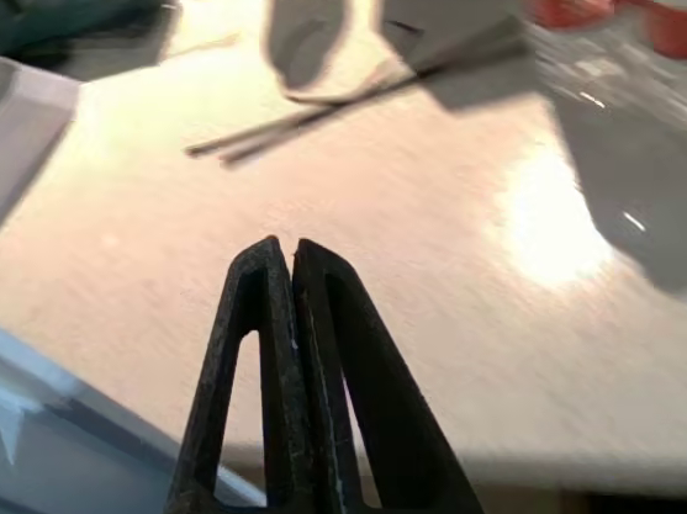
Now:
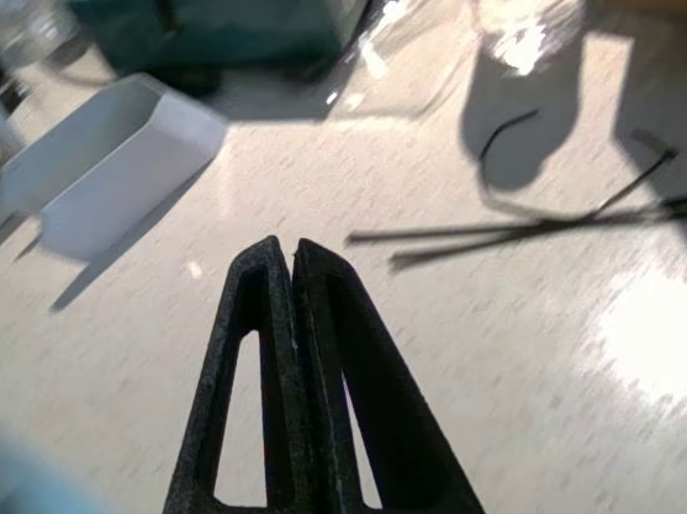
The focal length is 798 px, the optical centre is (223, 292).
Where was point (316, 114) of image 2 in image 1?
[150, 59]
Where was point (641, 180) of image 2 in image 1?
[398, 56]
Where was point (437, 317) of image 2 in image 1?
[267, 200]
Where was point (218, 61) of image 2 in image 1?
[63, 32]
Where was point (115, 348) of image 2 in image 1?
[21, 282]
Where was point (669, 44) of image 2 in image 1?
out of view
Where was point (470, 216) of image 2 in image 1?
[278, 114]
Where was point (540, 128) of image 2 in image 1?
[322, 33]
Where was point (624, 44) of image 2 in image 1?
out of view
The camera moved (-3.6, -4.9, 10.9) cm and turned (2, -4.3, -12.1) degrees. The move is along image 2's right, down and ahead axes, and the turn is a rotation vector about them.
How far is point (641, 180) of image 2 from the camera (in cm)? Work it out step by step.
Match in image 1: (398, 56)
Lens distortion: small
With the camera's turn undone = (398, 56) rotated by (-2, 4.3, 12.1) degrees = (503, 130)
Parallax in x = 503 - 641 = -138 px
Pixels from centre = 503 - 223 = 280 px
Depth = (focal length · move right - pixels from centre · move ahead) / parallax = (798 · (-3.6) - 280 · 10.9) / (-138) = (-2872.8 - 3052) / (-138) = -5924.8 / (-138) = 42.9 cm
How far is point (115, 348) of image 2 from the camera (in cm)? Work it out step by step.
Match in image 1: (21, 282)
Lens distortion: small
With the camera's turn undone = (21, 282) rotated by (-2, 4.3, 12.1) degrees = (87, 274)
Parallax in y = 274 - 348 = -74 px
Pixels from centre = 274 - 292 = -18 px
Depth = (focal length · move down - pixels from centre · move ahead) / parallax = (798 · (-4.9) - (-18) · 10.9) / (-74) = (-3910.2 - (-196.2)) / (-74) = -3714 / (-74) = 50.2 cm
